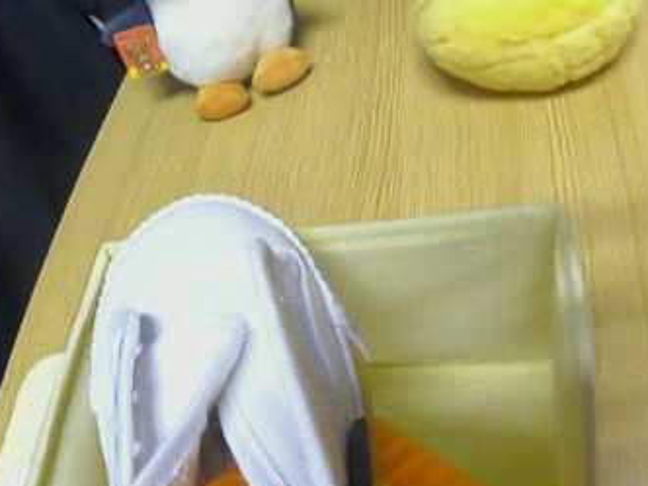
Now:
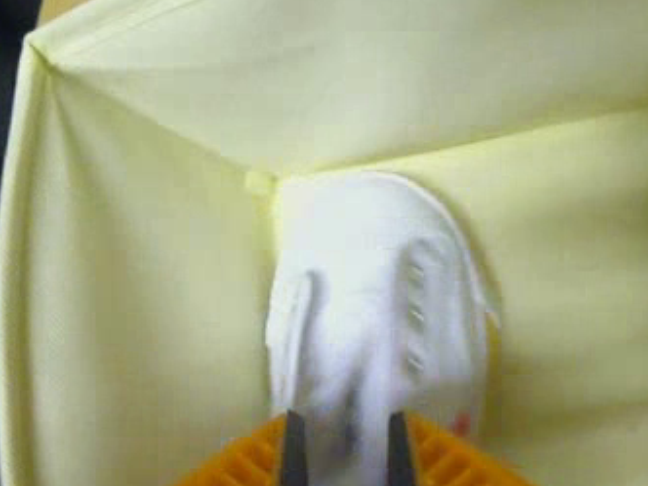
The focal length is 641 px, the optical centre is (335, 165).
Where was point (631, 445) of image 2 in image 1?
out of view
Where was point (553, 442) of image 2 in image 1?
out of view
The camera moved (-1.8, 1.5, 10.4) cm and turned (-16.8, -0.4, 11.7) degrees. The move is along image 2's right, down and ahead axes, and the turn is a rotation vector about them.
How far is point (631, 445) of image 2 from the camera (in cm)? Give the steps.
Match in image 1: out of view, so can't triangulate
Depth by eye ≈ 20.3 cm
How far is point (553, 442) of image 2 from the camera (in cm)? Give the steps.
Match in image 1: out of view, so can't triangulate
Depth by eye ≈ 21.5 cm
